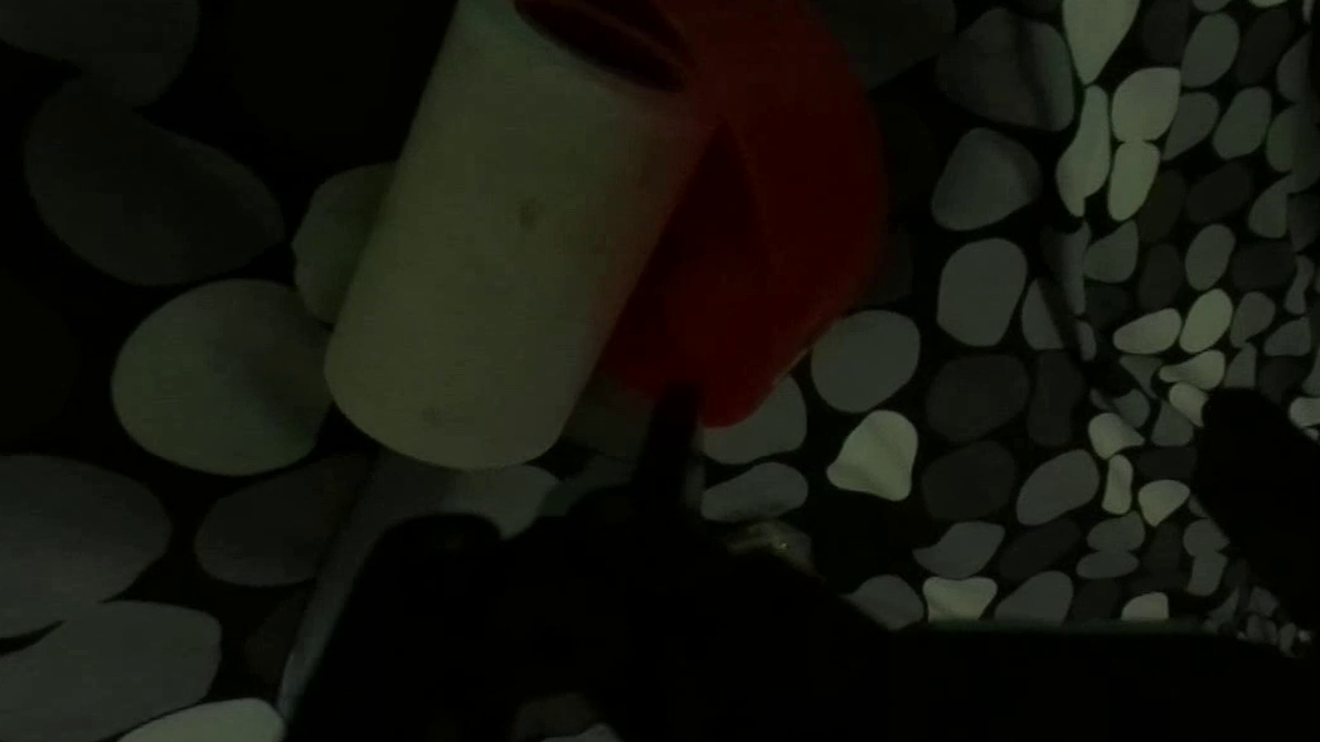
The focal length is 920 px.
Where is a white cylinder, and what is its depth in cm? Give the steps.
Location: (551, 149)
Opposite edges: (391, 186), (624, 303)
Span in pixels = √((624 − 391)² + (303 − 186)²) = 261 px
Physical span ≈ 5.5 cm
Distance from the camera = focal length × physical span ÷ span in pixels = 920 × 5.5 ÷ 261 = 19.4 cm
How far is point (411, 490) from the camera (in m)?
0.253
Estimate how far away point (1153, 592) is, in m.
0.469
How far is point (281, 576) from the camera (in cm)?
25.4
